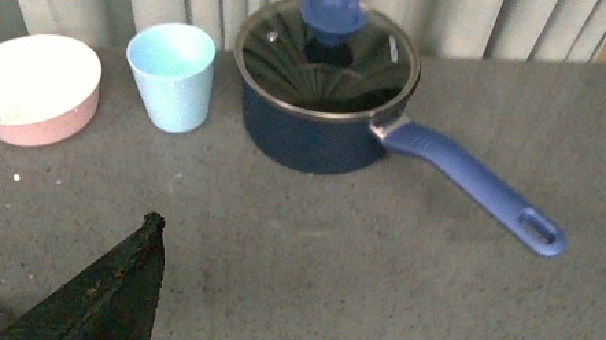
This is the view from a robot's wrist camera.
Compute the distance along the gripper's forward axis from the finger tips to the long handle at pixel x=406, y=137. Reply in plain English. That'd be 0.301 m.
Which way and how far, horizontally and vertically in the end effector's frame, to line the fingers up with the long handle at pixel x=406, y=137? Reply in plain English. Move the gripper 0.047 m to the right and 0.167 m down.
